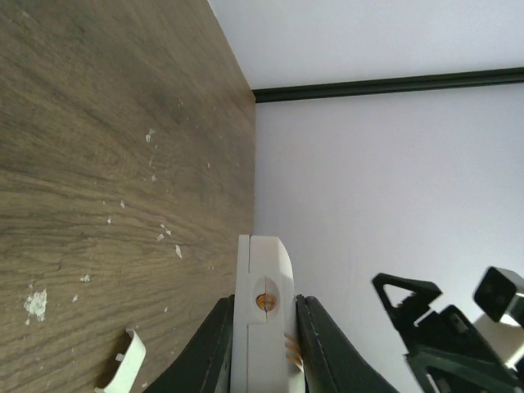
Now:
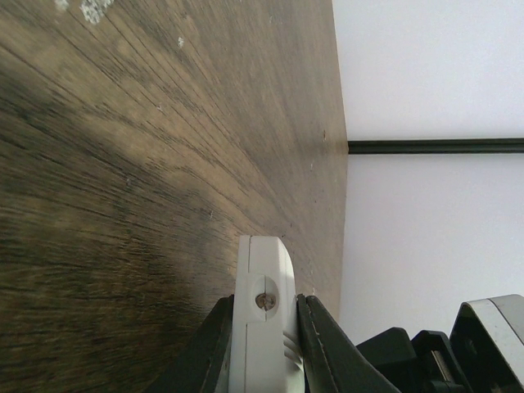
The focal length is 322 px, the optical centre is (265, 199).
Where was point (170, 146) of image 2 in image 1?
out of view
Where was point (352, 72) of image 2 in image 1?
[234, 22]
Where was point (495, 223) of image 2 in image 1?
[388, 160]
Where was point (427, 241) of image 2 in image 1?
[330, 182]
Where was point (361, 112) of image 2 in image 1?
[257, 61]
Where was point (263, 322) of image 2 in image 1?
moved
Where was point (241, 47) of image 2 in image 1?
out of view
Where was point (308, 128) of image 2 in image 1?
[129, 103]
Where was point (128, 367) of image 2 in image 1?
out of view
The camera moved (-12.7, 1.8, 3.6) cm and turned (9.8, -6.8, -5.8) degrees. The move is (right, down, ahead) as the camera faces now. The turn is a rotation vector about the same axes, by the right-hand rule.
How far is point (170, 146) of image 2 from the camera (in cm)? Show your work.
Same point in image 1: out of view, so can't triangulate
Depth ≈ 9.3 cm
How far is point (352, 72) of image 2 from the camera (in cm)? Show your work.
Same point in image 1: (234, 22)
Lens distortion: small
Without the rotation = (234, 22) rotated by (-9.8, 6.8, 5.8) degrees = (287, 88)
Disparity in x = 287 - 352 = -65 px
Pixels from centre = 287 - 265 = 22 px
Depth = (focal length · move right - pixels from centre · move ahead) / disparity = (322 · (-12.7) - 22 · 3.6) / (-65) = (-4089.4 - 79.2) / (-65) = -4168.6 / (-65) = 64.1 cm
